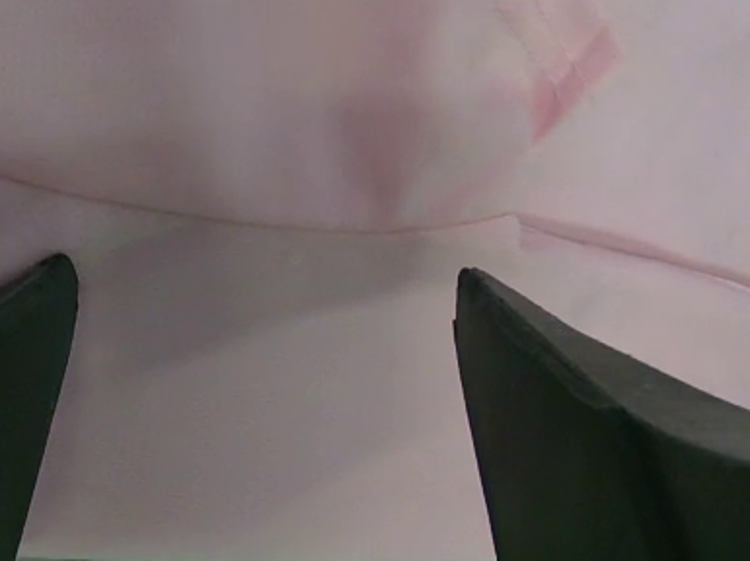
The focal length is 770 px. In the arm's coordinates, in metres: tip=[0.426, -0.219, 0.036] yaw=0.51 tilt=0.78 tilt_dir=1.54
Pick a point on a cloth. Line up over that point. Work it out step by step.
Cloth: at (279, 20)
Where the gripper would land: (222, 252)
Error right in the image ≈ 0.012 m
Error up in the image ≈ 0.050 m
Image right, in the arm's axes = (cos(yaw), sin(yaw)) = (cos(0.51), sin(0.51)) = (0.873, 0.488)
Image up, in the arm's axes = (-sin(yaw), cos(yaw)) = (-0.488, 0.873)
Move = error right * image right + error up * image up = 0.012 * (0.873, 0.488) + 0.050 * (-0.488, 0.873) = (-0.014, 0.050) m
New position = tip + move = (0.426, -0.219) + (-0.014, 0.050) = (0.412, -0.169) m
Distance to move = sqrt((-0.014)^2 + 0.050^2) = 0.052 m
Lined up before the move (within 0.02 m)? 0.052 >= 0.02, so no
